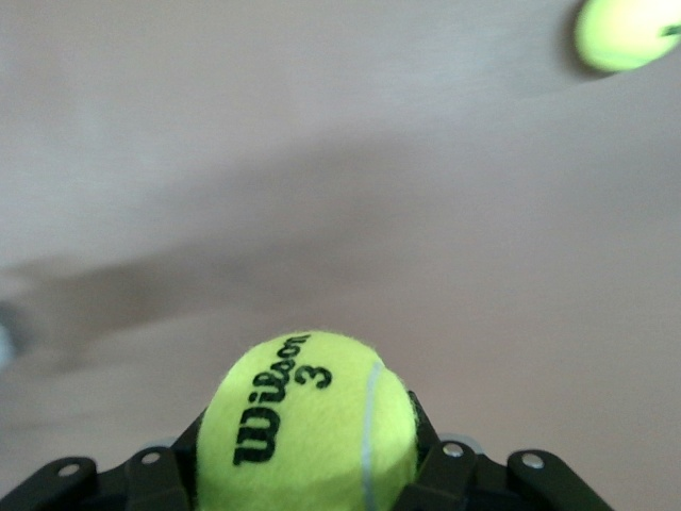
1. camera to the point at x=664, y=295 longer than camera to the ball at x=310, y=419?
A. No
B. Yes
B. Yes
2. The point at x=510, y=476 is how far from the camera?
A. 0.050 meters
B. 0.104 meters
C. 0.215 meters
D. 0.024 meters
B. 0.104 meters
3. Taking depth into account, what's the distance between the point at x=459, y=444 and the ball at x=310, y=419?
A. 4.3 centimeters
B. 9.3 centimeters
A. 4.3 centimeters
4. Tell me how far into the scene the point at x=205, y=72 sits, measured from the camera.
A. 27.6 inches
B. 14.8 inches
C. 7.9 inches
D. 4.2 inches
B. 14.8 inches
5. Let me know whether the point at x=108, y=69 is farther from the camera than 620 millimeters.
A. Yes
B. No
B. No
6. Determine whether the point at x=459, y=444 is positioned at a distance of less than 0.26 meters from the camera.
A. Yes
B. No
A. Yes
